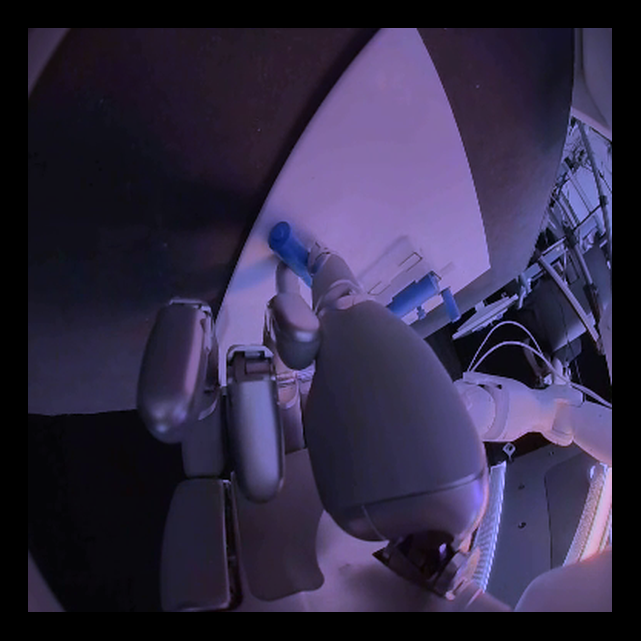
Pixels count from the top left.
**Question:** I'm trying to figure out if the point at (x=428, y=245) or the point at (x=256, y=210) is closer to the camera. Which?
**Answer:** Going with the point at (x=256, y=210).

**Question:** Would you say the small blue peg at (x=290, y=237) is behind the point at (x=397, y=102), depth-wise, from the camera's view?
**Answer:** yes

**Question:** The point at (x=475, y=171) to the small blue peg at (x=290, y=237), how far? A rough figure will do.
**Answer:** 6 inches or so.

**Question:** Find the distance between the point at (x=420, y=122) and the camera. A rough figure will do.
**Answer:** The camera is 3 inches from the point at (x=420, y=122).

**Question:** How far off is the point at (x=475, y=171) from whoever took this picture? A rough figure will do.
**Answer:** Roughly 4 inches.

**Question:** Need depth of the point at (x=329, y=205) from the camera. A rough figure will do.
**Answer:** Looks like 4 inches.

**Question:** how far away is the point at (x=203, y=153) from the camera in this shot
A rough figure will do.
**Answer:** Maybe 3 inches.

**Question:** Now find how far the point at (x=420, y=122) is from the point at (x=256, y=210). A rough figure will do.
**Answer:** 4 inches or so.

